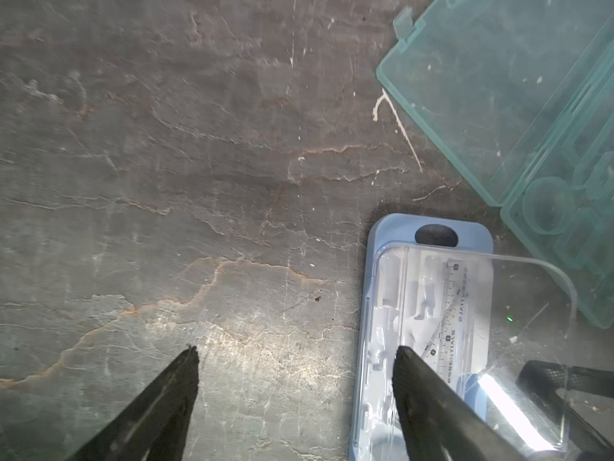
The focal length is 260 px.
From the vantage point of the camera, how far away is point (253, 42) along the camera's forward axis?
0.608 feet

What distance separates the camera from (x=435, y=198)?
22.0cm

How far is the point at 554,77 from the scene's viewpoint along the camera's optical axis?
0.803ft

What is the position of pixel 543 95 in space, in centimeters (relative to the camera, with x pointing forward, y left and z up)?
(24.2, -21.7, 11.6)

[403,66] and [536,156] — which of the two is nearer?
[403,66]

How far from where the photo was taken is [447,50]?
220 mm

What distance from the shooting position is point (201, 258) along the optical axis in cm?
18.1

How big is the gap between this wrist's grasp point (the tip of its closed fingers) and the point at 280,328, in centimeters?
10.1

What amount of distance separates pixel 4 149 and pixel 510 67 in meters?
0.393

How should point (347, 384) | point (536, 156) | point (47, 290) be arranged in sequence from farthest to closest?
point (536, 156) > point (347, 384) > point (47, 290)

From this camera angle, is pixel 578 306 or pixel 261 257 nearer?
pixel 261 257

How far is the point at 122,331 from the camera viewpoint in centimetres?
17.0

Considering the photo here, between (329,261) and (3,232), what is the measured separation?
0.705 feet

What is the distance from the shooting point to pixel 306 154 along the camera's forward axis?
0.196m

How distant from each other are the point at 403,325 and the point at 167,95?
8.99 inches

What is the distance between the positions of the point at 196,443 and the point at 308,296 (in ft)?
0.406

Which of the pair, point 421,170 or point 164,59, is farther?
point 421,170

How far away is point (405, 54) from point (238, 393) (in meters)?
0.279

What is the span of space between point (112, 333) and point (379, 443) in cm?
20.5

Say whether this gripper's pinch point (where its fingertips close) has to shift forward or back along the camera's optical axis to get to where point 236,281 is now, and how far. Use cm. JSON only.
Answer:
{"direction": "forward", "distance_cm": 8.9}

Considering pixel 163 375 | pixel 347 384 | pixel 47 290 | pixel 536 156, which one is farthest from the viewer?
pixel 536 156

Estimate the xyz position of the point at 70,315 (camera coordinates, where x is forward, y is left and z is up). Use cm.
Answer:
(16.3, 15.5, -5.2)

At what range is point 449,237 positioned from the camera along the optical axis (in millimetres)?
215

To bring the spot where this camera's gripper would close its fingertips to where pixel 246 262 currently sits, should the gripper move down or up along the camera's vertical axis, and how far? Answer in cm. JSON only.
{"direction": "up", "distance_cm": 2.6}

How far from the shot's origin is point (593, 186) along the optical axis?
0.257 metres

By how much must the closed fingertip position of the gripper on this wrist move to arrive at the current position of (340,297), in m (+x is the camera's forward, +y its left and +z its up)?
(0.107, -0.030, -0.001)

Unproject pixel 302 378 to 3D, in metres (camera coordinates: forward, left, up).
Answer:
(0.199, 0.003, -0.104)
